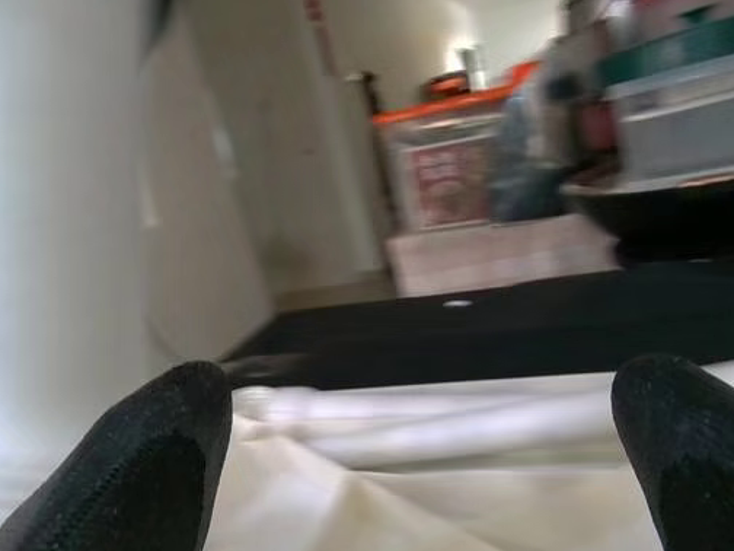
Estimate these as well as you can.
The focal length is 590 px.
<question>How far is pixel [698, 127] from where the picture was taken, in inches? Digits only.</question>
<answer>31.7</answer>
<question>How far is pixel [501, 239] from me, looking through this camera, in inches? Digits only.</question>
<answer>45.7</answer>
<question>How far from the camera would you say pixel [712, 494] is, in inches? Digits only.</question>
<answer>2.8</answer>
